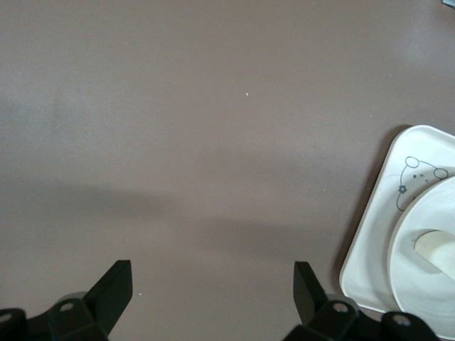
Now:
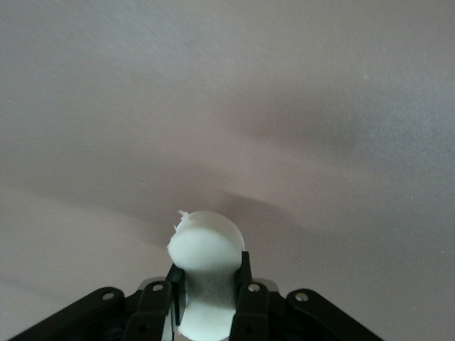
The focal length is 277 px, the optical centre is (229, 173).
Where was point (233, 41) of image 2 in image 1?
[31, 108]
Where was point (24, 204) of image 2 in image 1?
out of view
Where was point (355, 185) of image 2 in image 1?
[130, 183]
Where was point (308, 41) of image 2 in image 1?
[77, 103]
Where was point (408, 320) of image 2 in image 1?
[196, 271]
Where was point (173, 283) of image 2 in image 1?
on the gripper
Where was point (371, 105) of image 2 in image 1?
[124, 133]
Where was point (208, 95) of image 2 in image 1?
[21, 141]
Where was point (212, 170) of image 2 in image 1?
[34, 189]
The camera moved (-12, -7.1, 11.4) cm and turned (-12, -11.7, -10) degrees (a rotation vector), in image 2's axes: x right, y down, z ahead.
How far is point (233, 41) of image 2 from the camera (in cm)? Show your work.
Match in image 1: (31, 108)
Lens distortion: small
Without the rotation = (31, 108) rotated by (12, 11.7, 10) degrees = (112, 26)
Shift in x = 112 − 233 = -121 px
Pixels from centre = 112 − 229 = -117 px
Depth = (focal length × move right − pixels from centre × move ahead) ÷ shift = (277 × (-12) − (-117) × 11.4) ÷ (-121) = (-3324 − (-1333.8)) ÷ (-121) = -1990.2 ÷ (-121) = 16.4 cm
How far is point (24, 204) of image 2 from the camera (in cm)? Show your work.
Match in image 1: out of view, so can't triangulate
Estimated depth ≈ 21.4 cm
